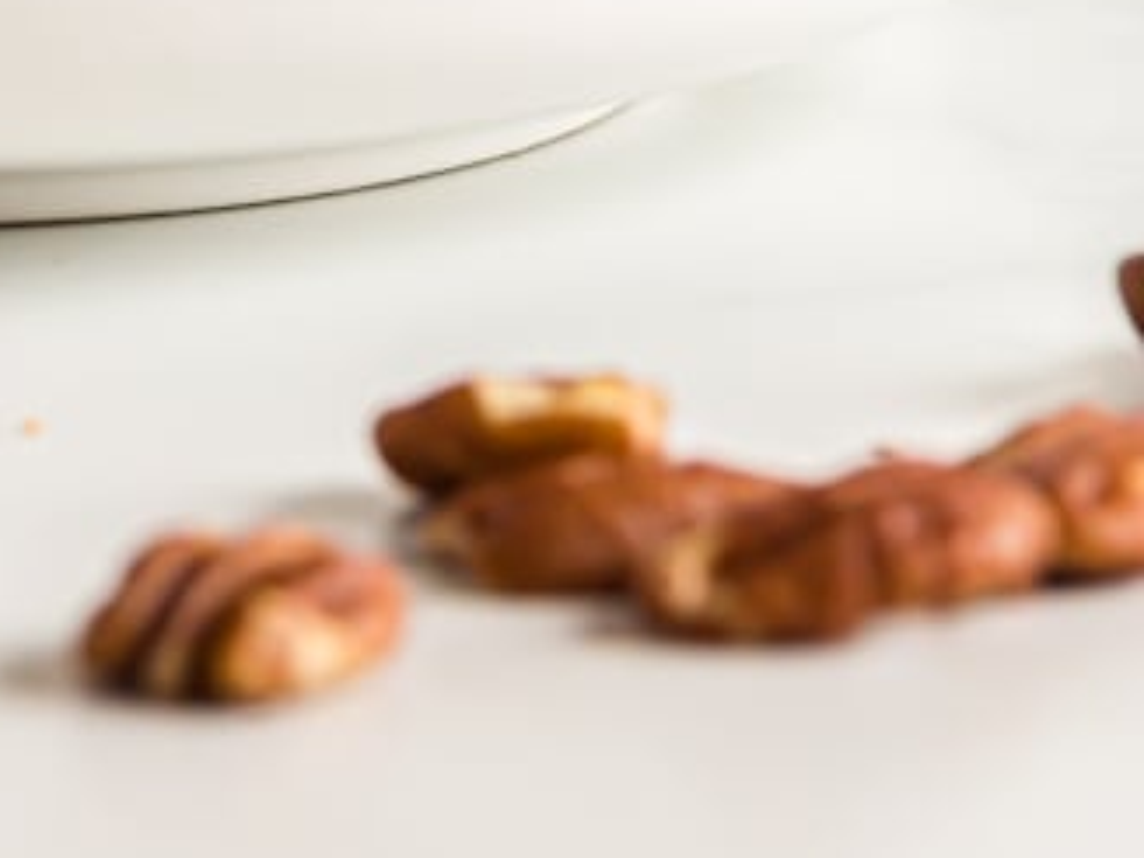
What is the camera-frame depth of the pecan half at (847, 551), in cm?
60.1
